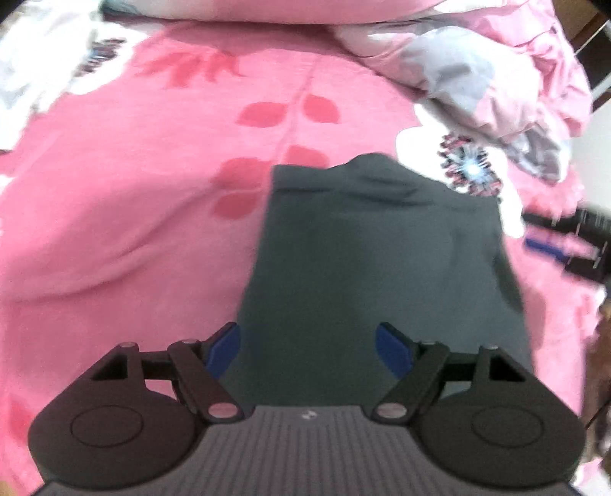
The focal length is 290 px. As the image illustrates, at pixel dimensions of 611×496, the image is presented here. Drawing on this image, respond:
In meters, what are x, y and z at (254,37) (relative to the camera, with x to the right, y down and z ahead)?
(-0.083, -0.310, 0.313)

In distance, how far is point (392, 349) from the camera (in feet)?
0.355

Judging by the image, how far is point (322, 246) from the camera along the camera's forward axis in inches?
8.56

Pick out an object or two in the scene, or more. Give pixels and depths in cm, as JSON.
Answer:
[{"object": "dark folded garment", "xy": [367, 275], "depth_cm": 21.5}, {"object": "pink fleece blanket", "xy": [134, 214], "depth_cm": 19.8}, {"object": "crumpled quilt", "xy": [477, 76], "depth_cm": 27.9}]

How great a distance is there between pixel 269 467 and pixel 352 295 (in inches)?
6.82

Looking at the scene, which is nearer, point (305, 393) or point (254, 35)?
point (305, 393)

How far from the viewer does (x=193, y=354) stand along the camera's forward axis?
0.084 meters

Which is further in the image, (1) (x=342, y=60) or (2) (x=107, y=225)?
(1) (x=342, y=60)

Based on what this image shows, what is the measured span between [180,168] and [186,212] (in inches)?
1.84

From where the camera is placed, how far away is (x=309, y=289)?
0.207 meters

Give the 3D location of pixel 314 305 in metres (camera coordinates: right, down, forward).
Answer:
(0.001, 0.038, 0.205)

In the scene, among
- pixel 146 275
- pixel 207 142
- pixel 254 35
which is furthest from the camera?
pixel 254 35

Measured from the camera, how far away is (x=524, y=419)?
43mm

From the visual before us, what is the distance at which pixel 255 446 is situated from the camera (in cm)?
4.6

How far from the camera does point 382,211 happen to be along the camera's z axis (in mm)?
234

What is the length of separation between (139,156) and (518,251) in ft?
1.508

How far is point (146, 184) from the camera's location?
0.691 ft

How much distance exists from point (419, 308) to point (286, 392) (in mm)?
125
